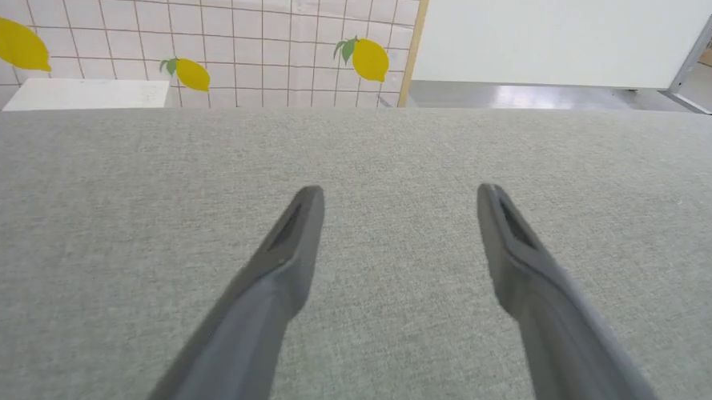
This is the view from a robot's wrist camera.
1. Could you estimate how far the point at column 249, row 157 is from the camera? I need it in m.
I'd estimate 0.229 m.
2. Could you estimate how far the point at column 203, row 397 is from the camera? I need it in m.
I'd estimate 0.059 m.
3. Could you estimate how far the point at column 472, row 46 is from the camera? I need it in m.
I'd estimate 1.013 m.
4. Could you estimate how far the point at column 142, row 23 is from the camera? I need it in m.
I'd estimate 0.637 m.
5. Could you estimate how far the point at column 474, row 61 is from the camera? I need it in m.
I'd estimate 1.048 m.
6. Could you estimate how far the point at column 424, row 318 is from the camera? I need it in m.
I'd estimate 0.158 m.
